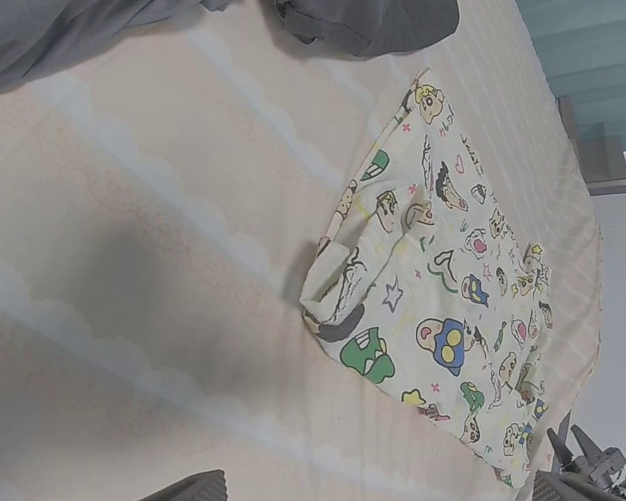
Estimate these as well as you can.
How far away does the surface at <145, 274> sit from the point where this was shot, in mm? 143 millimetres.
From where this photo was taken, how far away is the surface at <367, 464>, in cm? 20.9 centimetres.
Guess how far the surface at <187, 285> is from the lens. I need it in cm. 15.5 centimetres.
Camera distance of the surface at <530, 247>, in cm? 53.1 centimetres.
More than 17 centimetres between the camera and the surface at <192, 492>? No.
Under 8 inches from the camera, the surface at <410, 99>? No.
